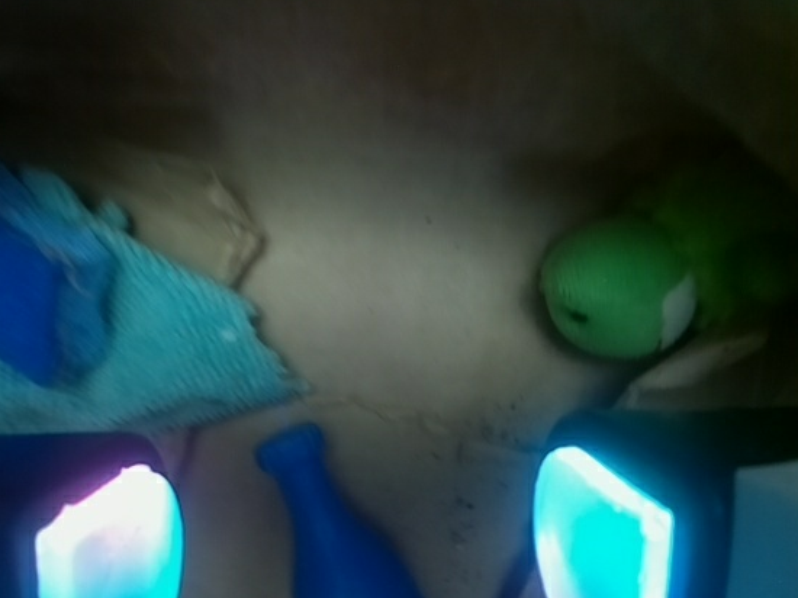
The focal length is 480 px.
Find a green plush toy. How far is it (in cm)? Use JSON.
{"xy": [707, 250], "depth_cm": 9.7}
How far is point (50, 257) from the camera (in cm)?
9.1
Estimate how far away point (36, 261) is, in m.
0.09
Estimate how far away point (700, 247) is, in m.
0.10
